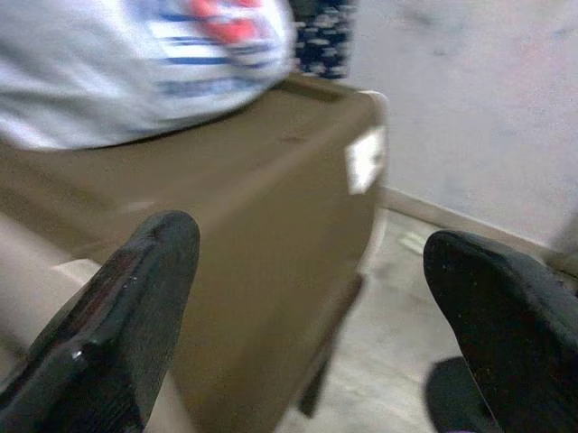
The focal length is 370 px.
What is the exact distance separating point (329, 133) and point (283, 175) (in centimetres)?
8.6

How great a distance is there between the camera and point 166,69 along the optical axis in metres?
0.264

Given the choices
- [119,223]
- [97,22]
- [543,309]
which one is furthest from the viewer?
[97,22]

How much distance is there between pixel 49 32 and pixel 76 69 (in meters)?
0.023

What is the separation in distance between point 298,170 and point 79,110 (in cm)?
15.3

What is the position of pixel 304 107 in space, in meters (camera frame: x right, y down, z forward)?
(0.016, -0.117, 0.394)

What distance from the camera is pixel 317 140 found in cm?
29.6

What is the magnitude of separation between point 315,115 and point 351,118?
1.68 inches

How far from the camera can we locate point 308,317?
1.031ft

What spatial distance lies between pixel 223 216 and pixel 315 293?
15.0 cm

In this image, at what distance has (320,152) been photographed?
0.293 m

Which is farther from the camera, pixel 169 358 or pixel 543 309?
pixel 169 358

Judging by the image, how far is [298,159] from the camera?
0.877 feet

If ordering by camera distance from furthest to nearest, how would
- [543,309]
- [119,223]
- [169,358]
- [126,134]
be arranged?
[126,134], [119,223], [169,358], [543,309]

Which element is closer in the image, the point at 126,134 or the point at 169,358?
the point at 169,358

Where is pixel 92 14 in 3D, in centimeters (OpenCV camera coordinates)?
(-12.1, -12.3, 22.3)

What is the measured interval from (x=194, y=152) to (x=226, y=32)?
0.101 metres

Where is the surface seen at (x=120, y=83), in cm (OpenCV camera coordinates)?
(-11.3, -8.9, 24.4)

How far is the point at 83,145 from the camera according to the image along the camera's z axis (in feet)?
0.851

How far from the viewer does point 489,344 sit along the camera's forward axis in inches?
2.89

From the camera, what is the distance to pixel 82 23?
0.222 m

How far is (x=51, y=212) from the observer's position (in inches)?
7.63

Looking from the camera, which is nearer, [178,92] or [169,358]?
[169,358]
